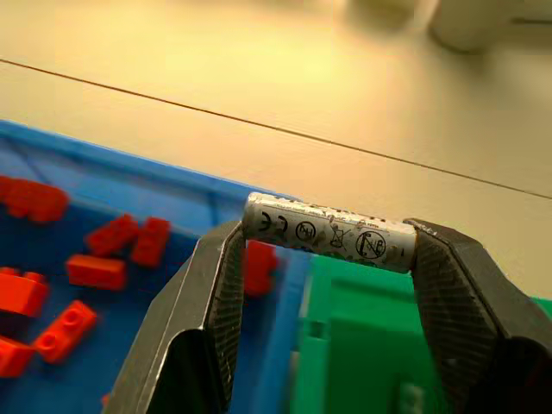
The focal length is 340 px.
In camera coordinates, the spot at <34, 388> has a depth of 0.182 m.
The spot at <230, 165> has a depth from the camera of 0.270 m.
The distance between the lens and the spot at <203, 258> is 0.072 m.
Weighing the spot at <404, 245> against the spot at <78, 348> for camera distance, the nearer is the spot at <404, 245>.
